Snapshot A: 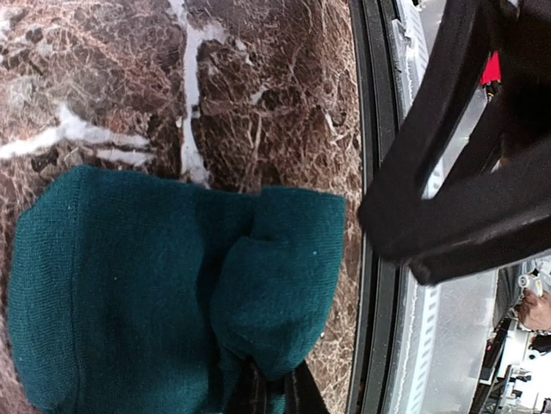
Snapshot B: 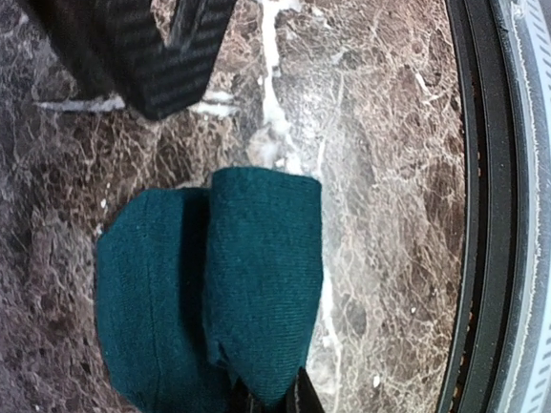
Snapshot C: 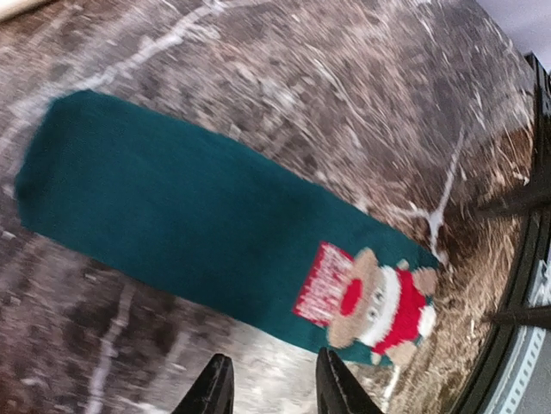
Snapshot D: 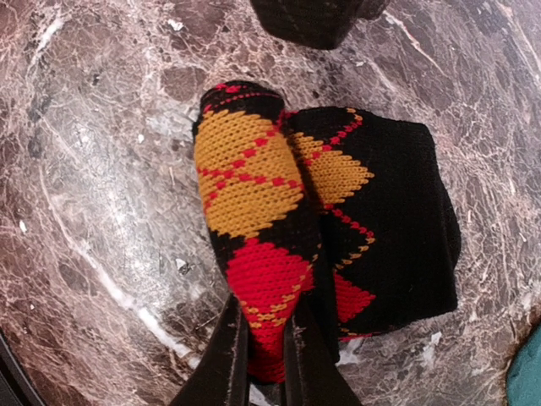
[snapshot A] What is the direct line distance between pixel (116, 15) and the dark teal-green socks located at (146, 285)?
8.6 cm.

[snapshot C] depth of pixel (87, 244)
12.6 cm.

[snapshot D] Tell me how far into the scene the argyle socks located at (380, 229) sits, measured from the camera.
8.8 cm.

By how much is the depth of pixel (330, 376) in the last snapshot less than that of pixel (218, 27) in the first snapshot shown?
5.5 cm.

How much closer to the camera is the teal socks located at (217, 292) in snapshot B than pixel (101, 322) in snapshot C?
4.7 cm.

